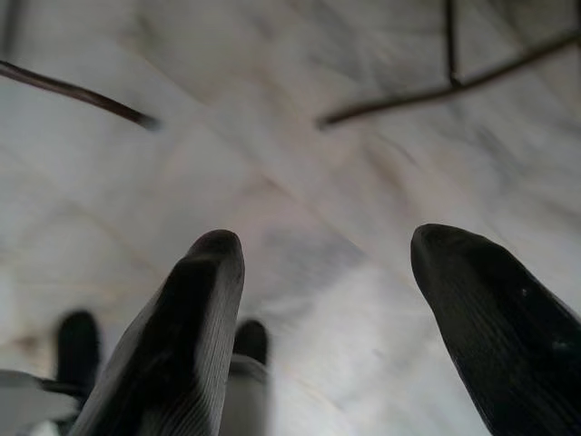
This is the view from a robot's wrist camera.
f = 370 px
Depth check: is the spot at pixel column 408, row 341 in front of the spot at pixel column 411, row 161 from the camera's point of view? (yes/no) Yes
How far is the spot at pixel column 192, row 75 from me, looking through this camera? No need to be exact. Reply in plain English. Its depth is about 32 in.
The spot at pixel column 151, row 54 — depth? No need to be exact. Reply in plain English. 32 in or so.
